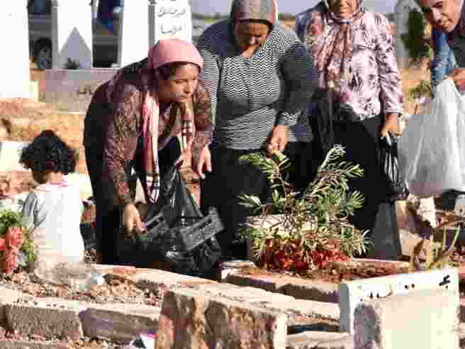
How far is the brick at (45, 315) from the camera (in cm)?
767.0
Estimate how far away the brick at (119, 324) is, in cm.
729.4
